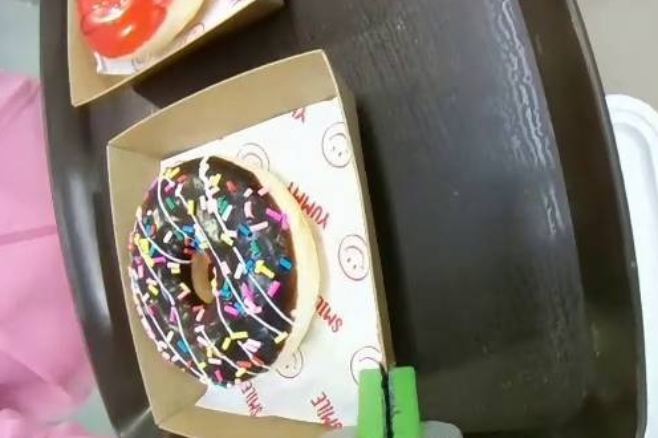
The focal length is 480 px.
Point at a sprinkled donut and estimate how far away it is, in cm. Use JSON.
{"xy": [223, 271], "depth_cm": 17.3}
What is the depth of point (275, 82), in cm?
17.0
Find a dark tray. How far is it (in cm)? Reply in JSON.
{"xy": [445, 25], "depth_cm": 16.2}
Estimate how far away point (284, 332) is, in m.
0.169
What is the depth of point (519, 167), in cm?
16.2
